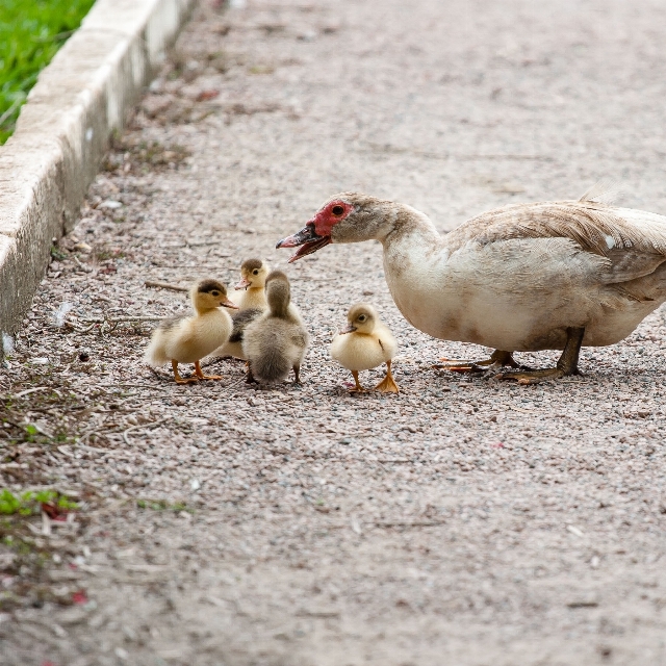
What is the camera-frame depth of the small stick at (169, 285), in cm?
1206.6
